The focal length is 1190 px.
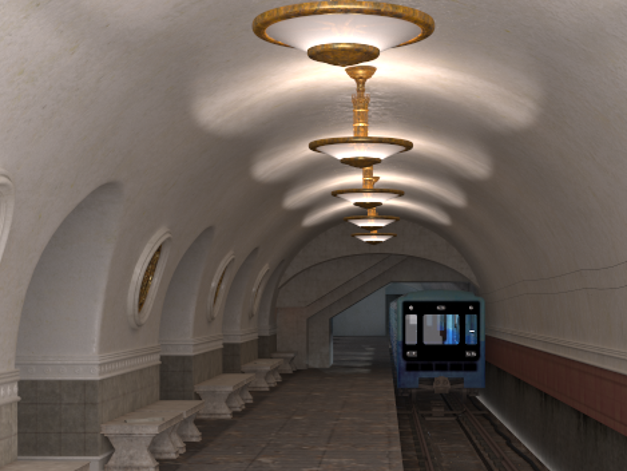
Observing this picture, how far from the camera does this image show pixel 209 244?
17557 mm

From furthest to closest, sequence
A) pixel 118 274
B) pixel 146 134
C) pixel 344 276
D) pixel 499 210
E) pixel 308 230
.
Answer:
1. pixel 344 276
2. pixel 308 230
3. pixel 499 210
4. pixel 118 274
5. pixel 146 134

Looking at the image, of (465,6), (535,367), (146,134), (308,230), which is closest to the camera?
(465,6)

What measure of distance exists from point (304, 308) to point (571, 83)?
23.2m

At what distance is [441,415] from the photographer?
99.6 ft

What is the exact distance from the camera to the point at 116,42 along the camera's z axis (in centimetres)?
800

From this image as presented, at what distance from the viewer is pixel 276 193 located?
748 inches

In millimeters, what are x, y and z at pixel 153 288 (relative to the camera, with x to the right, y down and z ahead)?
(-1928, 639, 14286)

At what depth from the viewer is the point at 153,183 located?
12045 millimetres

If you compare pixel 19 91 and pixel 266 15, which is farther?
pixel 19 91

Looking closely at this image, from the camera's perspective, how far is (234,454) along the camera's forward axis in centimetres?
1373

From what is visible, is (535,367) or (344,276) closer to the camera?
(535,367)

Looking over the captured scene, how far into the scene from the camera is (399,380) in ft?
95.2

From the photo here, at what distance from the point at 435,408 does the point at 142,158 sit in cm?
2061

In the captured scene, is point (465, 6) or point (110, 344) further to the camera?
point (110, 344)

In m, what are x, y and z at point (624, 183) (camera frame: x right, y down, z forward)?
(2.77, -0.45, 10.52)

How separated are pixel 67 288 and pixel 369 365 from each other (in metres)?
22.3

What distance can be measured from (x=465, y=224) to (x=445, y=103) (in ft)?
36.7

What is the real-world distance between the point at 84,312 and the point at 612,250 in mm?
5547

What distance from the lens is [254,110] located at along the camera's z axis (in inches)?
486

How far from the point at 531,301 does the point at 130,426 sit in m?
10.2

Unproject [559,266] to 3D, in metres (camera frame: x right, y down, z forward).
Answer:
(3.41, 0.44, 16.39)

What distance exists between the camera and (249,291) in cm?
2470
